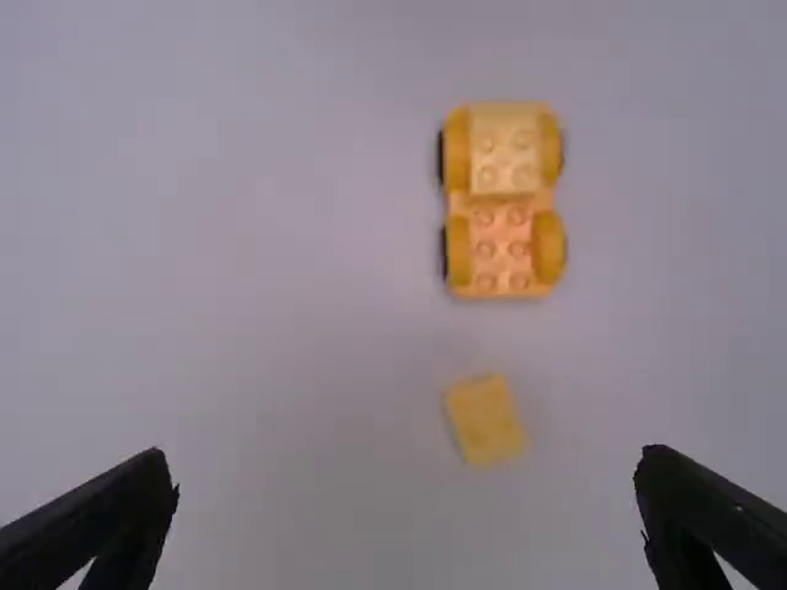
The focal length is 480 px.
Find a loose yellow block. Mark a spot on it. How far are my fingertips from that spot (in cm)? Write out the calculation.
Where the fingertips would meet: pixel (406, 473), depth: about 9.5 cm
Loose yellow block: pixel (486, 420), depth: about 24.2 cm
Forward = object depth - fingertip depth = 24.2 - 9.5 = 14.7 cm
Right of the fingertips: about 4.1 cm
Down from the fingertips: about 2.7 cm
Distance = sqrt(forward^2 + right^2 + down^2) = sqrt(14.7^2 + 4.1^2 + 2.7^2) = 15.5 cm
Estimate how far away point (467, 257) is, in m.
0.232
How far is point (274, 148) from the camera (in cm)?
26.3
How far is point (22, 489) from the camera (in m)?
0.274
